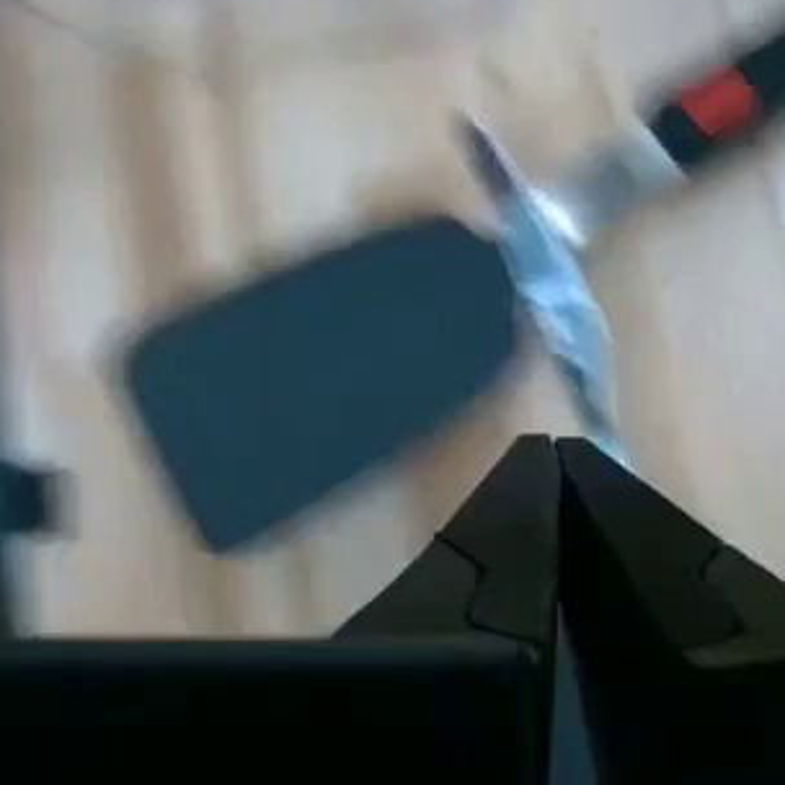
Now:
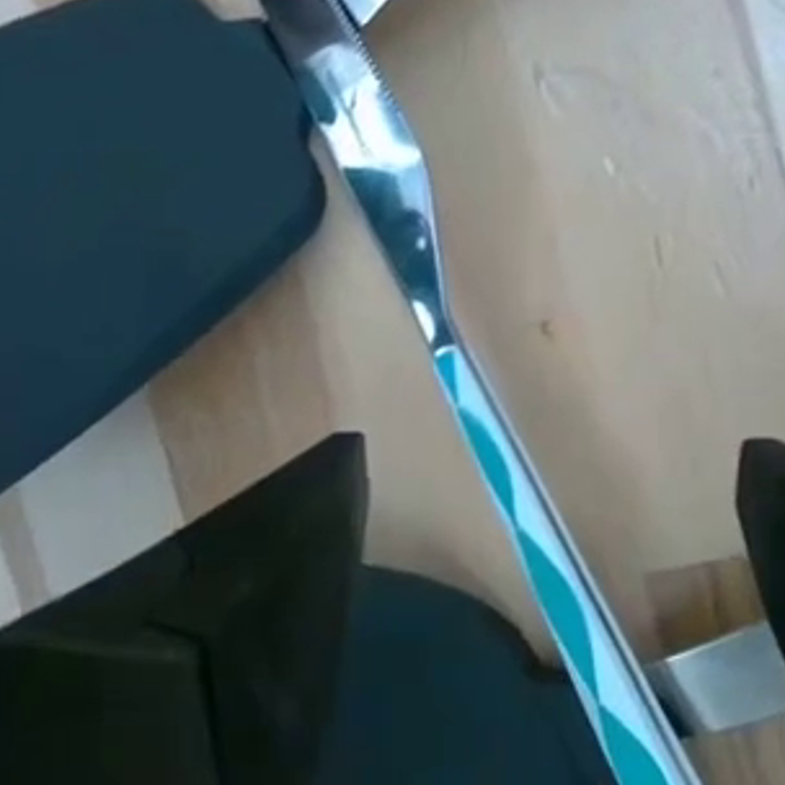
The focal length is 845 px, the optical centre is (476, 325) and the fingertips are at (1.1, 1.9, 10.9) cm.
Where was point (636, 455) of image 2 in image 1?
[722, 515]
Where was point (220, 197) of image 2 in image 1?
[462, 336]
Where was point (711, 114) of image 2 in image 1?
[770, 305]
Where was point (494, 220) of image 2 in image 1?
[633, 364]
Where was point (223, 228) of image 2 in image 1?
[463, 354]
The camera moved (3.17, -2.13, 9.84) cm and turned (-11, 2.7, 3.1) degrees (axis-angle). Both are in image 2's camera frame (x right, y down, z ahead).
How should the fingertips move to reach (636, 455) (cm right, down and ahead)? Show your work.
Same point in image 1: (722, 515)
Lens distortion: small
With the camera's turn undone = (722, 515) rotated by (11, -2.7, -3.1) degrees = (680, 336)
Shift in y = 336 - 455 = -119 px
Pixels from centre = 336 - 325 = 11 px
Depth = (focal length · move down - pixels from centre · move ahead) / shift = (845 · (-2.13) - 11 · 9.84) / (-119) = (-1799.85 - 108.24) / (-119) = -1908.09 / (-119) = 16.0 cm
Right of the camera = (x - centre x) · depth / focal length = (636 - 476) · 16.0 / 845 = 3.0 cm
Down from the camera = (y - centre y) · depth / focal length = (455 - 325) · 16.0 / 845 = 2.5 cm
From the fingertips = (right, down, depth) - fingertips = (3.0, 2.5, 16.0) - (1.1, 1.9, 10.9) = (1.9, 0.6, 5.1) cm
Between the fingers? no
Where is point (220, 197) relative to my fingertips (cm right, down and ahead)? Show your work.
Same point in image 1: (462, 336)
Lens distortion: small
With the camera's turn undone = (462, 336) rotated by (11, -2.7, -3.1) degrees = (418, 174)
Shift in x = 418 - 220 = 198 px
Pixels from centre = 418 - 476 = -58 px
Depth = (focal length · move right - pixels from centre · move ahead) / shift = (845 · 3.17 - (-58) · 9.84) / 198 = (2678.65 - (-570.72)) / 198 = 3249.37 / 198 = 16.4 cm
Right of the camera = (x - centre x) · depth / focal length = (220 - 476) · 16.4 / 845 = -5.0 cm
Down from the camera = (y - centre y) · depth / focal length = (197 - 325) · 16.4 / 845 = -2.5 cm
From the fingertips = (right, down, depth) - fingertips = (-5.0, -2.5, 16.4) - (1.1, 1.9, 10.9) = (-6.1, -4.4, 5.5) cm
Between the fingers? no
